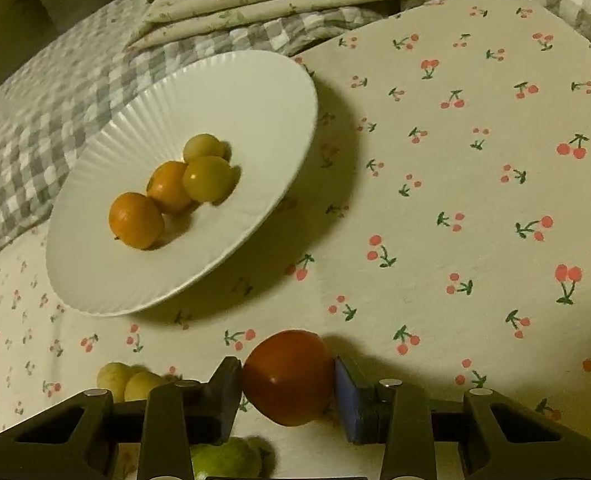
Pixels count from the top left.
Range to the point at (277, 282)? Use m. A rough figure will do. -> Estimated at 0.21 m.
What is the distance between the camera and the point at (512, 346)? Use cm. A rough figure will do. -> It's about 15 cm away.
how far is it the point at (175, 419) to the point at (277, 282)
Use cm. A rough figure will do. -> approx 14 cm
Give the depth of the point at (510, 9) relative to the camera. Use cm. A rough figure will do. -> The point at (510, 9) sits about 22 cm away.
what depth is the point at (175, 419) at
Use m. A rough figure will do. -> I'd estimate 0.08 m.
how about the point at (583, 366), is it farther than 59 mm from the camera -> yep
